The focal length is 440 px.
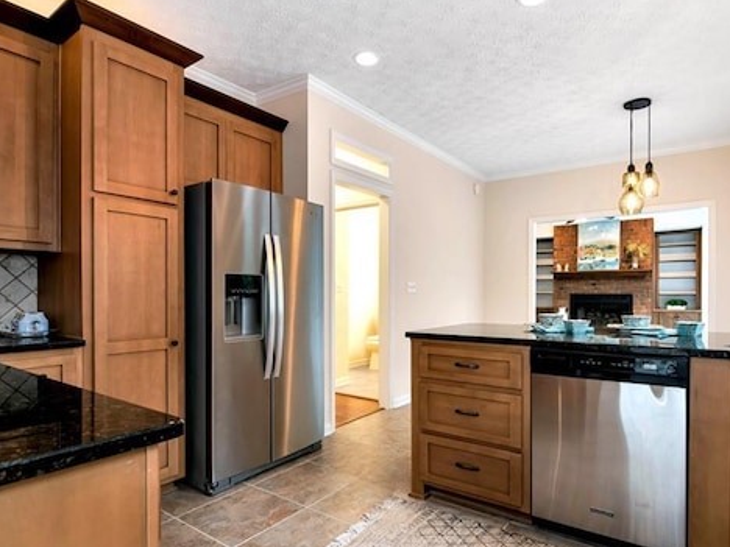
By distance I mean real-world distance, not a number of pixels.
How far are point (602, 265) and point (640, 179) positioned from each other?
578 centimetres

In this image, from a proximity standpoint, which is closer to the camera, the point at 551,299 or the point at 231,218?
the point at 231,218

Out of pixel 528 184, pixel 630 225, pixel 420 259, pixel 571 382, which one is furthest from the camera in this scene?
pixel 630 225

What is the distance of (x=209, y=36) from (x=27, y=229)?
1.59 meters

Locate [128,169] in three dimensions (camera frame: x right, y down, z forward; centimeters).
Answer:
(-123, -54, 241)

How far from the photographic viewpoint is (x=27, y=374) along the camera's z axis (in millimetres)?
1244

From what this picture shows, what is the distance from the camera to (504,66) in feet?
10.5

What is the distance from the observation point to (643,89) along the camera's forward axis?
351 centimetres

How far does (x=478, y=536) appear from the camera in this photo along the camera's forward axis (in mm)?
2018

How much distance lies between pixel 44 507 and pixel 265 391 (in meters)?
2.18

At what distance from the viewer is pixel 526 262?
19.2ft

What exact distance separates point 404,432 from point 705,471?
2.23m

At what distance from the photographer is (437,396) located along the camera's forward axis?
237cm

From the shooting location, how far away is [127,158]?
2.41 metres

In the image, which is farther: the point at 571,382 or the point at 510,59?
the point at 510,59

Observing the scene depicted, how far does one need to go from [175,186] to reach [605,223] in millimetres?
8249

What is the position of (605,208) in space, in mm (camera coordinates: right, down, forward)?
(2944, -792, 5283)

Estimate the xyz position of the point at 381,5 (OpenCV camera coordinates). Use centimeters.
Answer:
(10, -152, 257)

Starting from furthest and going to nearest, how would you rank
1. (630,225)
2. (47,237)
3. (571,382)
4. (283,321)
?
1. (630,225)
2. (283,321)
3. (47,237)
4. (571,382)

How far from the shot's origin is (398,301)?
4.42 meters

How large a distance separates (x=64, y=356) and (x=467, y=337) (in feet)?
6.36

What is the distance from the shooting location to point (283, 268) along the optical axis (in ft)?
9.51

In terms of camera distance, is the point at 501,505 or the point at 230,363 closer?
the point at 501,505
